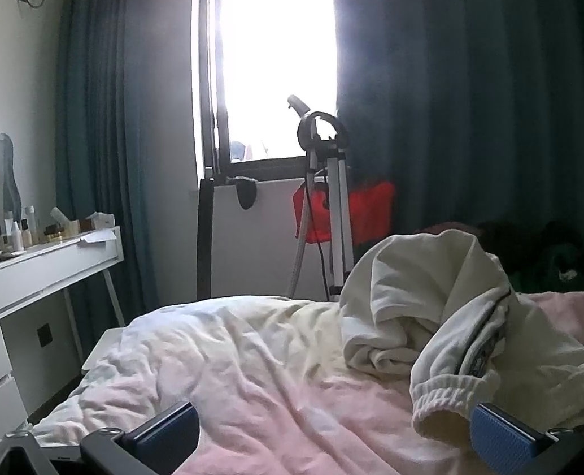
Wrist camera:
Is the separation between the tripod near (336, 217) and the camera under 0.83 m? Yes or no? No.
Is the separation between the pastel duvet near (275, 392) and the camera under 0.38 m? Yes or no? No.
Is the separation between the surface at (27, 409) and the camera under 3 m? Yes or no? Yes.
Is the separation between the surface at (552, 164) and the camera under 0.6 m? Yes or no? No.
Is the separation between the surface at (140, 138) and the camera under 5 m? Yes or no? Yes.
